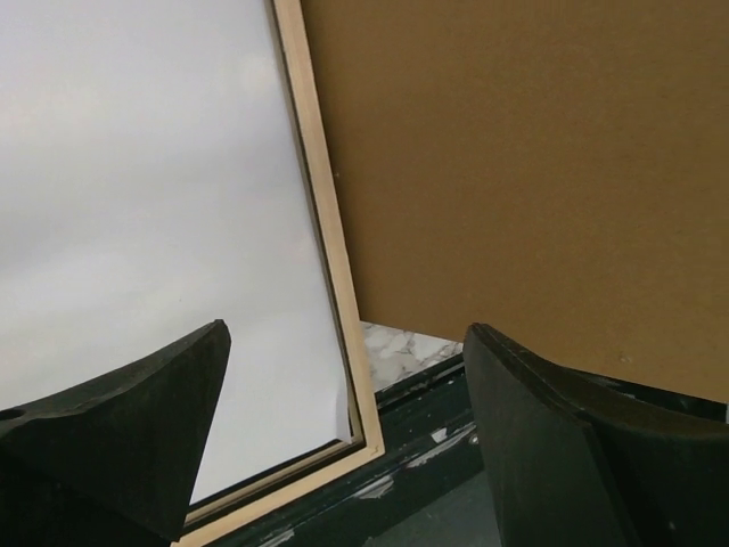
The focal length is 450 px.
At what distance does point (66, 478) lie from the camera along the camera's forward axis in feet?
0.224

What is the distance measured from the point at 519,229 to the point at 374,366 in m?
0.198

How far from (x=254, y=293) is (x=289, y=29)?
169 millimetres

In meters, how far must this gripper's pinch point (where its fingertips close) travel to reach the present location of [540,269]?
0.110

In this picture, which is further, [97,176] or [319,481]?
[319,481]

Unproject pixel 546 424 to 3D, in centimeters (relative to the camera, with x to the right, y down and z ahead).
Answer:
(3.4, 2.8, 8.4)

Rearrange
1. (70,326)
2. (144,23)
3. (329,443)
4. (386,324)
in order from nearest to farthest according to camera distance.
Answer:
(144,23)
(70,326)
(386,324)
(329,443)

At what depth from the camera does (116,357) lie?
28.1 centimetres

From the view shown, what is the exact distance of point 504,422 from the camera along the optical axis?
10.8cm

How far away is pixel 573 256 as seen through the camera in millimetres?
196

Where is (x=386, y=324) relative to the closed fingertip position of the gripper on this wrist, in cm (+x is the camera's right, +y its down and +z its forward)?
(2.0, 1.4, 17.8)

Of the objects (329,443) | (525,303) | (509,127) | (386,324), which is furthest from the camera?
(329,443)

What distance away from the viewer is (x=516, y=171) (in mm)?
204

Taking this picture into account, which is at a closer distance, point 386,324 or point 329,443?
point 386,324

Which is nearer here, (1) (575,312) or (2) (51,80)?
(1) (575,312)

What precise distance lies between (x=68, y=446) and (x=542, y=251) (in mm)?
192

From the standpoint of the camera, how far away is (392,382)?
38.6cm

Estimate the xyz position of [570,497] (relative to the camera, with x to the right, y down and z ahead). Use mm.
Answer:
(34, 37, 75)

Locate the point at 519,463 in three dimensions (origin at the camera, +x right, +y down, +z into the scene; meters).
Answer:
(0.034, 0.041, 0.098)

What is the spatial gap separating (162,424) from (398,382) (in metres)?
0.303

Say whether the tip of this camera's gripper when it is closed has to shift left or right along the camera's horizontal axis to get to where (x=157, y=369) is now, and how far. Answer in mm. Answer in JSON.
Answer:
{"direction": "left", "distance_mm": 41}

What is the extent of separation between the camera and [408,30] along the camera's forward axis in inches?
8.86

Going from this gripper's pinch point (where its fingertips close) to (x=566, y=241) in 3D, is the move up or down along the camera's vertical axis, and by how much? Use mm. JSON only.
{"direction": "up", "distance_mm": 36}

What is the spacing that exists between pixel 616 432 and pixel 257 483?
335mm

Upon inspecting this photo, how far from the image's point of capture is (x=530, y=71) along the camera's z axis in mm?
184

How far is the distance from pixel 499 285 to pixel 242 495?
0.830 ft

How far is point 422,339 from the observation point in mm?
388
